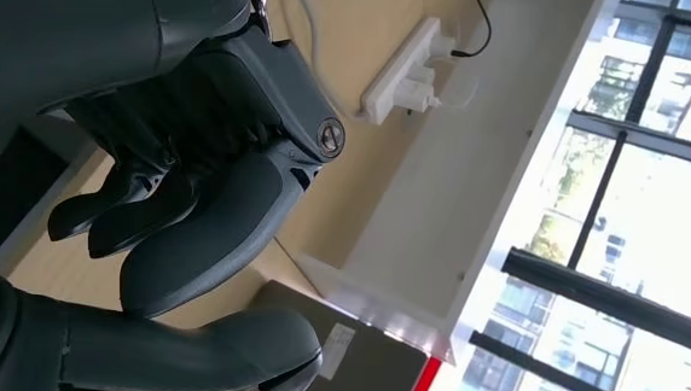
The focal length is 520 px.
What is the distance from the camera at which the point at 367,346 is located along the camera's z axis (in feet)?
1.94

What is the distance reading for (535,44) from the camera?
957 millimetres

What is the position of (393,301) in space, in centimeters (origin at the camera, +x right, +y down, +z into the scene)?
(6.3, 14.0, 70.2)

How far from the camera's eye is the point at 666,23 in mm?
3599

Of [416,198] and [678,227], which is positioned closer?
[416,198]

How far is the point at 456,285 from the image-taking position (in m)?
0.82

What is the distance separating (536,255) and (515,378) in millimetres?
723

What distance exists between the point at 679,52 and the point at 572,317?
1974 millimetres

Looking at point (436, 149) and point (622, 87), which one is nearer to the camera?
point (436, 149)

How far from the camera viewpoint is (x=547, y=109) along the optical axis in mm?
769

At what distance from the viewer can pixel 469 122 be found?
92.6cm

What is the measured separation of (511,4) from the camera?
100.2cm

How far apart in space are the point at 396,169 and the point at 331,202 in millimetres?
198

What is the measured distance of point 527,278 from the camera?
3.14 meters

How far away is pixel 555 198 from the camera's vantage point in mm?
3309

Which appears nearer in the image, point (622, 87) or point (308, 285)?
point (308, 285)

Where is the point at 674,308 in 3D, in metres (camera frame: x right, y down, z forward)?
(1.743, 0.598, 2.846)

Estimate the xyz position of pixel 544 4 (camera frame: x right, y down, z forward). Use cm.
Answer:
(37.4, -36.2, 98.5)

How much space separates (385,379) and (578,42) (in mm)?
583

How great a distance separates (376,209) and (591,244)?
103.64 inches

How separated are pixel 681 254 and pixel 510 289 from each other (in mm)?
932
